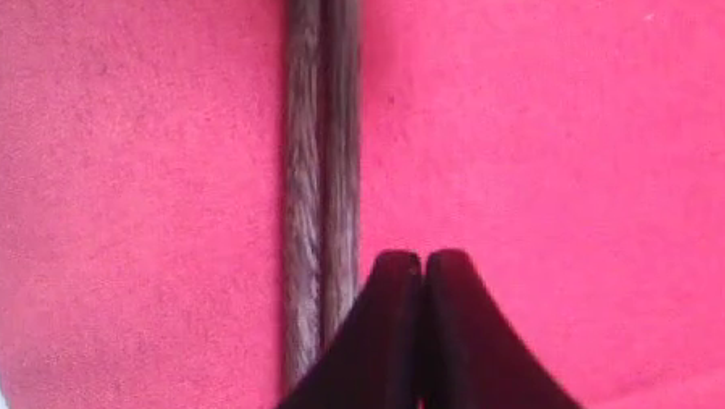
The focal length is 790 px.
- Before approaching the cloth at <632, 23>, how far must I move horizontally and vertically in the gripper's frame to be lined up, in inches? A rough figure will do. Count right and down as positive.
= (2, -1)
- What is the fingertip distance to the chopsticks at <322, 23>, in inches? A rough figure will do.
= 2
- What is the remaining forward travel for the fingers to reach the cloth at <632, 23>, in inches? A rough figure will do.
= 2
